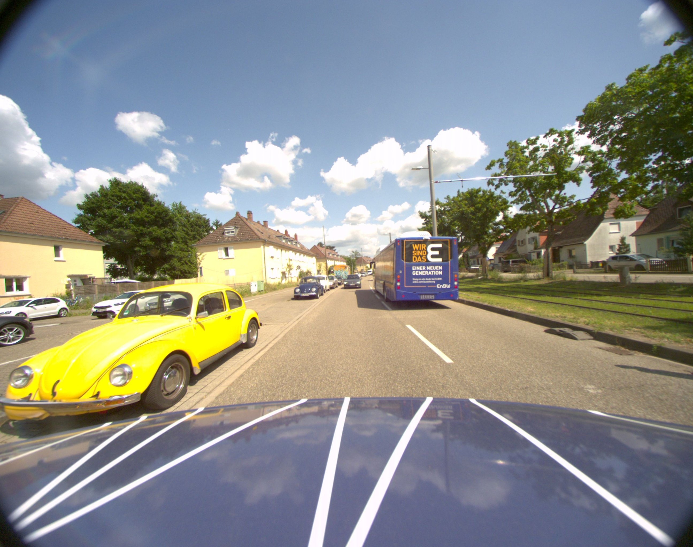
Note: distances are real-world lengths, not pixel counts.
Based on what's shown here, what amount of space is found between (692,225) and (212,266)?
46.3 metres

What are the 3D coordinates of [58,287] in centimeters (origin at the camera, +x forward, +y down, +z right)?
(2196, 103, -2613)

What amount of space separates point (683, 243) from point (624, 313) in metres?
22.2

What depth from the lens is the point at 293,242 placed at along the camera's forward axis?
45.7 metres

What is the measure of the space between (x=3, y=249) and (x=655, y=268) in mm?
49695

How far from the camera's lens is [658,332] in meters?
5.45

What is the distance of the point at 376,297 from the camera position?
16.4m

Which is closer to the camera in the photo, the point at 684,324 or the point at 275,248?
the point at 684,324

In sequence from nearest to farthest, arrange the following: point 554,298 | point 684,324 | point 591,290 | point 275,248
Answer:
1. point 684,324
2. point 554,298
3. point 591,290
4. point 275,248

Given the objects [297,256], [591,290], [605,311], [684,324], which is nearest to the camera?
[684,324]

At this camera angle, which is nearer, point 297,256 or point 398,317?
point 398,317

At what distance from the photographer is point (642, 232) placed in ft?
79.1

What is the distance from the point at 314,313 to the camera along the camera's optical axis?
1072 centimetres

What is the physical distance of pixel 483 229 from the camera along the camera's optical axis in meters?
26.3

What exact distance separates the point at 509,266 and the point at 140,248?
50.9m

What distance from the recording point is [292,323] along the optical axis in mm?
8597

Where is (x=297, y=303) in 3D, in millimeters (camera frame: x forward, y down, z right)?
(13822, 1566, -2865)

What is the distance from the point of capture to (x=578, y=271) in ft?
90.8

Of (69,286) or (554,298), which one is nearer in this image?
(554,298)

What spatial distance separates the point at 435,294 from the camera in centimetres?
875

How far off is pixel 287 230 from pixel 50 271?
109 ft

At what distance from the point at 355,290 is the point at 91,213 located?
31.6 meters

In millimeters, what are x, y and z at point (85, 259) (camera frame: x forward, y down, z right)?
(24300, -1693, -26201)
